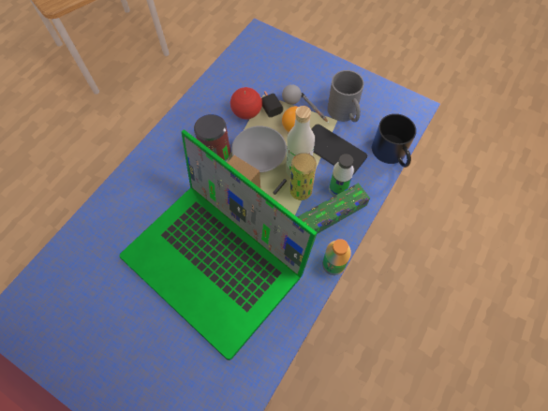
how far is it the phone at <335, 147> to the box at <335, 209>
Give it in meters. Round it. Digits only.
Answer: 0.19
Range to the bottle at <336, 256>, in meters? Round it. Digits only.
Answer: 0.87
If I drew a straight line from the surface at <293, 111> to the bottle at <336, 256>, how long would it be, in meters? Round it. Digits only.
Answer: 0.39
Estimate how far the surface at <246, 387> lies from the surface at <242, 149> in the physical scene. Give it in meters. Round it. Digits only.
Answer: 0.54
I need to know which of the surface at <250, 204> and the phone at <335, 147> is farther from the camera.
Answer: phone at <335, 147>
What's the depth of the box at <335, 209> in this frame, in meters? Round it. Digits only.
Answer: 0.98
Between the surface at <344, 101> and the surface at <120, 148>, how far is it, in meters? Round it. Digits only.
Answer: 1.19
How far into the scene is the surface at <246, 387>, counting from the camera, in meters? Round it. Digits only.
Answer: 0.86
